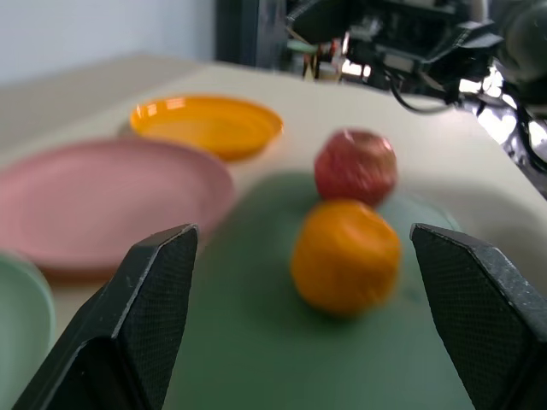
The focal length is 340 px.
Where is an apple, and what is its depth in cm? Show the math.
Pixel: (355, 162)
Edges: (316, 159), (397, 173)
Size in pixels = sqrt((397 - 316)^2 + (173 - 159)^2) = 82 px
Real size ≈ 7.1 cm
Distance = focal length * real size / size in pixels = 340 * 7.1 / 82 = 29.4 cm
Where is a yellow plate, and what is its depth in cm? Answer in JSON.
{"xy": [234, 128], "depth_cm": 46.2}
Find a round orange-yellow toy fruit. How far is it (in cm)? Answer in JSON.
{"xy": [346, 256], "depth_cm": 18.5}
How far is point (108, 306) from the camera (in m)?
0.060
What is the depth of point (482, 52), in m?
0.173
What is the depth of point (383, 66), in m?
0.223
